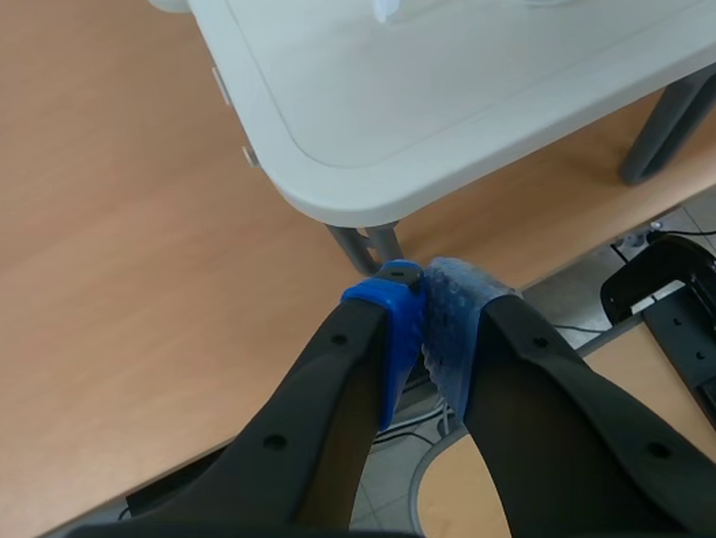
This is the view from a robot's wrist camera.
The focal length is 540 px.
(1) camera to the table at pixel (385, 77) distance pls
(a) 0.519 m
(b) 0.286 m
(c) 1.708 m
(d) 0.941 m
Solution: b
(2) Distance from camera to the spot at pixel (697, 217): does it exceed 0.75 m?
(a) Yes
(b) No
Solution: a
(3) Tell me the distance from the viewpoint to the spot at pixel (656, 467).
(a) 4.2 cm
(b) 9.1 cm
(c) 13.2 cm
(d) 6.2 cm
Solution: d
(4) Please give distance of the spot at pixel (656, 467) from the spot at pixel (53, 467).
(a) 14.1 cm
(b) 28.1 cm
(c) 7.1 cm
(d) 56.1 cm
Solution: d
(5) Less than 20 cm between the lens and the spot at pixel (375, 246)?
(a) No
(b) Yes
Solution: a
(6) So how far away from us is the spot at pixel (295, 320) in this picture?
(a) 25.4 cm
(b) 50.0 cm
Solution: b
